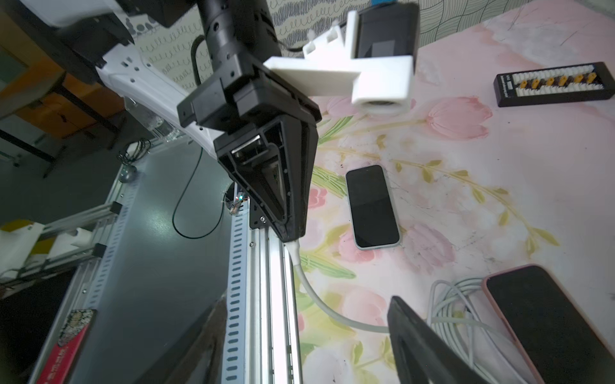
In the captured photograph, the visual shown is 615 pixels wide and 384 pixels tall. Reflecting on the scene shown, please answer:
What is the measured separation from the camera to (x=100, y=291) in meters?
0.504

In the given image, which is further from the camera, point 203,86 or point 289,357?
point 289,357

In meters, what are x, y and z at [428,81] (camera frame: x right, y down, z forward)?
(0.286, -0.229, 0.497)

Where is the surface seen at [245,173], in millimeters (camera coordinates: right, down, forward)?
(-44, -10, 162)

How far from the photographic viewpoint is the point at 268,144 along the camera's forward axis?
14.2 centimetres

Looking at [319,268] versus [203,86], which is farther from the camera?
[319,268]

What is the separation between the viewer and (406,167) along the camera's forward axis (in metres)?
0.410

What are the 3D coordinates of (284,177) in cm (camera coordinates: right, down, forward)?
(-1.4, -0.6, 14.6)

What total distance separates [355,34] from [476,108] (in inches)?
17.17

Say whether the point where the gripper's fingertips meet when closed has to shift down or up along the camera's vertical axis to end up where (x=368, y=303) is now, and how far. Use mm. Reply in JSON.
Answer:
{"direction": "down", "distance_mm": 112}

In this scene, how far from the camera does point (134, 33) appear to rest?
1.678 feet

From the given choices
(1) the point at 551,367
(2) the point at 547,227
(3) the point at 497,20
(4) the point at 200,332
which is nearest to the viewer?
(4) the point at 200,332

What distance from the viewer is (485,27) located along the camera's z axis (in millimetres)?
519

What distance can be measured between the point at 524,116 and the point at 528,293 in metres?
0.296

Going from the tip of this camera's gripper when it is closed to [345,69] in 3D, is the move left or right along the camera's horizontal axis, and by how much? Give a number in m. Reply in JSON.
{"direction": "right", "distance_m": 0.022}

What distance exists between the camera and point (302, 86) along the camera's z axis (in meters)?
0.151

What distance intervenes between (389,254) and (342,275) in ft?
0.267

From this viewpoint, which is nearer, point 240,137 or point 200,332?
point 200,332

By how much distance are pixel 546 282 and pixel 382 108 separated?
309 millimetres

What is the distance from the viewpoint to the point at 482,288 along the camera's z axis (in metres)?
0.277

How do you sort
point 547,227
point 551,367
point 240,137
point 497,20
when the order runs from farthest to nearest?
point 497,20
point 547,227
point 551,367
point 240,137

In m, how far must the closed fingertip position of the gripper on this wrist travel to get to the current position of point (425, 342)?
0.047

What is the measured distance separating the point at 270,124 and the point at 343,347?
1.028 ft

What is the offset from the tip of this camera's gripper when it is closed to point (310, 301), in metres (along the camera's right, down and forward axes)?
(0.010, 0.123, 0.256)

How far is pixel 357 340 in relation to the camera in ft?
1.003

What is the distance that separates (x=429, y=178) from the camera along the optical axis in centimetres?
38.5

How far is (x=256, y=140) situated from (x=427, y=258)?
312mm
